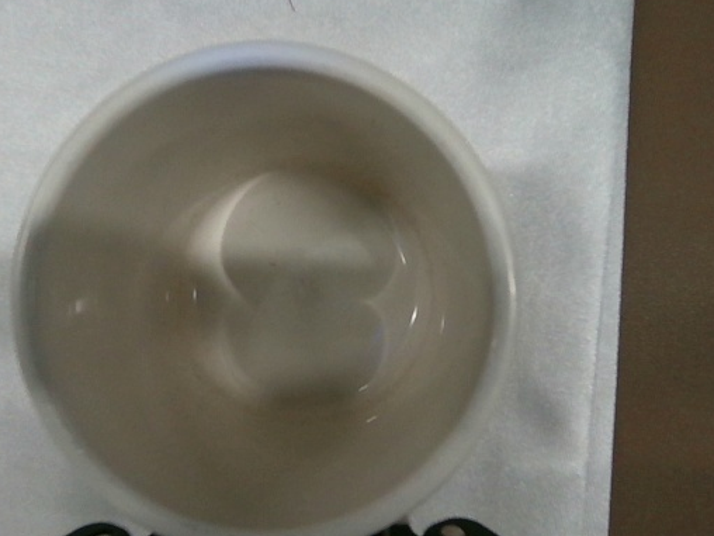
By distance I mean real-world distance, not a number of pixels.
> How far is it from point (460,343) over to point (23,386)?
150mm.
> Camera-to-point (460,343) range?
161mm.
> Depth of point (319,287) from the viewer?
172mm.
